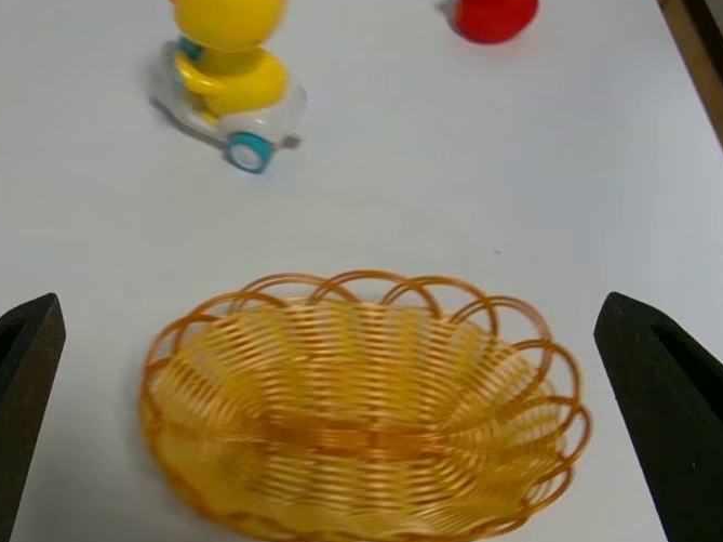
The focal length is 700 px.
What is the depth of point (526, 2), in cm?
42.9
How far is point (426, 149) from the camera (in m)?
0.408
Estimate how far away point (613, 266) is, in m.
0.376
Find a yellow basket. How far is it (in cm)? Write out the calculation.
Location: (365, 412)
Edges: (139, 392), (591, 428)
Size in pixels = sqrt((591 - 139)**2 + (428 - 392)**2) = 453 px
True size ~ 20.9 cm
Depth = focal length * true size / size in pixels = 700 * 20.9 / 453 = 32.3 cm
